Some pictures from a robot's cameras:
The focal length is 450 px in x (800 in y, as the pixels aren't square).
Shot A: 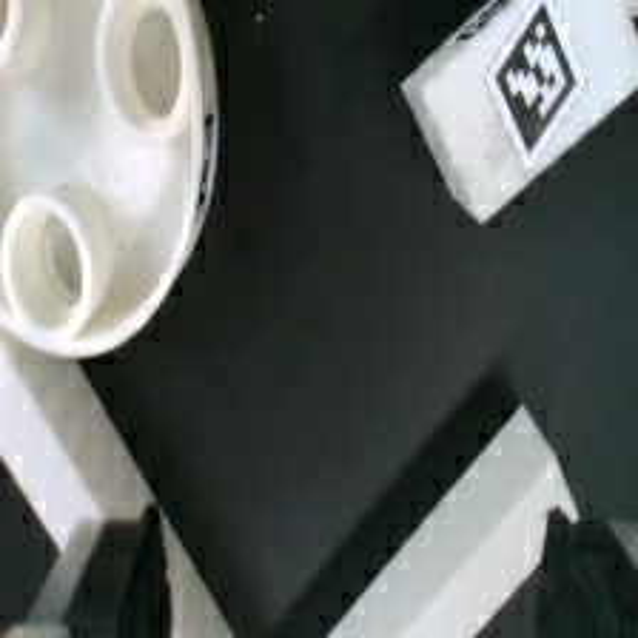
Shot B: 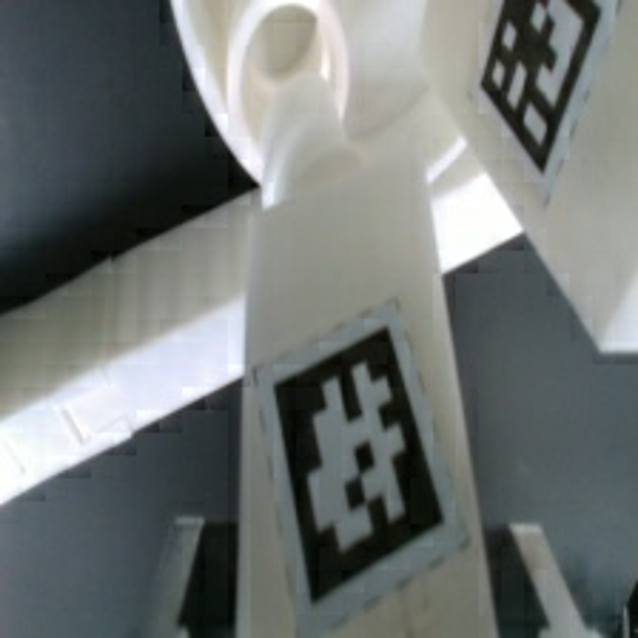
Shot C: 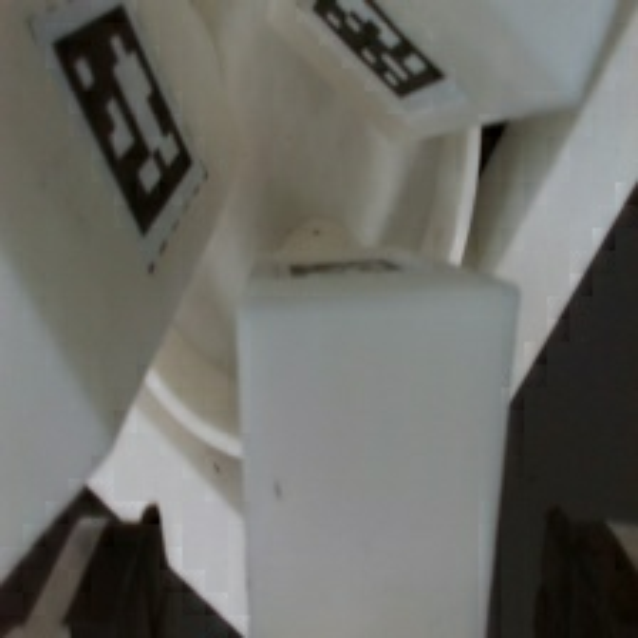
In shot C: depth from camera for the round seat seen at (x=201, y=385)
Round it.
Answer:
14 centimeters.
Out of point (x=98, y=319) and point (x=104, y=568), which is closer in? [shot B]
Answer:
Point (x=98, y=319).
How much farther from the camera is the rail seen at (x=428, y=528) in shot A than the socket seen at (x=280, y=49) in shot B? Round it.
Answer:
7 centimeters.
